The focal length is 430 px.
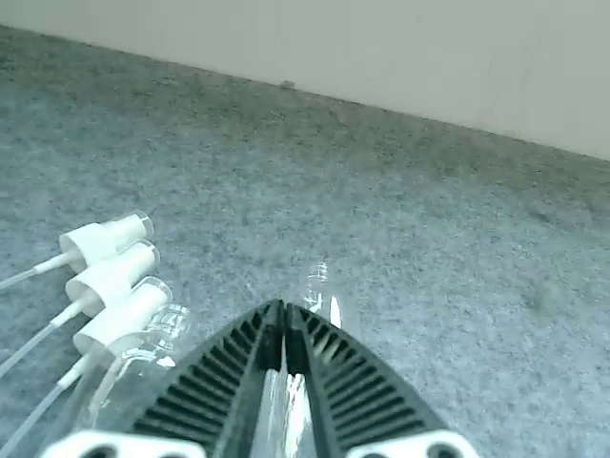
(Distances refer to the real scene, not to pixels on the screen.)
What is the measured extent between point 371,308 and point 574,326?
0.438 ft

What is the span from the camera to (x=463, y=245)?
0.300 metres

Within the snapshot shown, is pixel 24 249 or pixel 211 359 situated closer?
pixel 211 359

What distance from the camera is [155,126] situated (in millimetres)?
318

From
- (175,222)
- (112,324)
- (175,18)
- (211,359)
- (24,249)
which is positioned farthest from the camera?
(175,18)

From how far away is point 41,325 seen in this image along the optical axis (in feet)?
0.629

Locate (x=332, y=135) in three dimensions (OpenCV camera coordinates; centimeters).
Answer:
(1.4, -8.1, 36.6)

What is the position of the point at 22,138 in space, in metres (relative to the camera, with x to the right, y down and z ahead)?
(-0.188, -0.058, 0.276)

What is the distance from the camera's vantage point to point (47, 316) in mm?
196

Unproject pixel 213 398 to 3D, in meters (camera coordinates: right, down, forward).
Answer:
(-0.021, 0.035, 0.089)

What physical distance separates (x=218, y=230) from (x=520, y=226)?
0.229 meters

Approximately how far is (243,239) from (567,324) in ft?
0.680

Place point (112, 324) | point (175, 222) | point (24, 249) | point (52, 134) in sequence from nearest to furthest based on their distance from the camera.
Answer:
point (112, 324) < point (24, 249) < point (175, 222) < point (52, 134)

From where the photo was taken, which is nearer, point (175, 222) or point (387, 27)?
point (175, 222)

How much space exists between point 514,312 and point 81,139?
30.1 centimetres

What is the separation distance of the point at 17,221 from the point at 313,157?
7.71 inches

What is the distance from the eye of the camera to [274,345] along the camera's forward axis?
4.62 inches

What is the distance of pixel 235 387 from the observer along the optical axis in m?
0.092

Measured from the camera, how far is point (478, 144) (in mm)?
415

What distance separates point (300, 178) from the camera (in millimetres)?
312

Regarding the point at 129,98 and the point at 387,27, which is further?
the point at 387,27

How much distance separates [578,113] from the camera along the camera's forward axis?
430mm

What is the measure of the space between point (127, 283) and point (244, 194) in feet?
0.351
